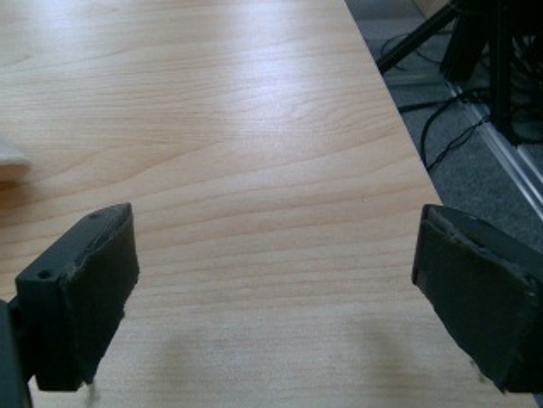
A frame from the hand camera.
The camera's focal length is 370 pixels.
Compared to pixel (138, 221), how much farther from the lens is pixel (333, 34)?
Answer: about 0.097 metres
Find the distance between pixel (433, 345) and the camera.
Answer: about 0.115 metres
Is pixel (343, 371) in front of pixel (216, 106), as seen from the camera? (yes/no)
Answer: yes
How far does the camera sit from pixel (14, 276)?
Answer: about 0.127 metres
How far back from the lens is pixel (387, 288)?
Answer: about 0.127 metres
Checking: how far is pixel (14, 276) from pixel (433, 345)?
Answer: about 0.144 metres
